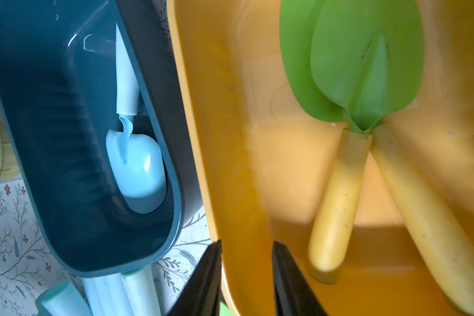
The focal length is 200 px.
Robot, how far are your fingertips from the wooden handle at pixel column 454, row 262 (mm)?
about 107 mm
